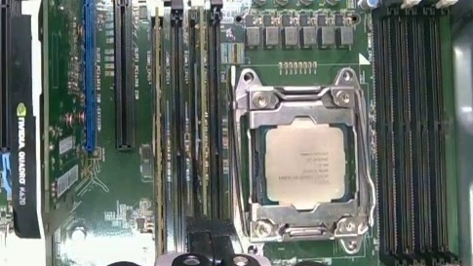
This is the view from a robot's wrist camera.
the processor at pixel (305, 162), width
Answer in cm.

Around 4.4 cm.

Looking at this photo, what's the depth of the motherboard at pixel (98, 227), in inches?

Around 8.1 in.

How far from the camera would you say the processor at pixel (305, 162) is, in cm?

Around 20.5 cm.

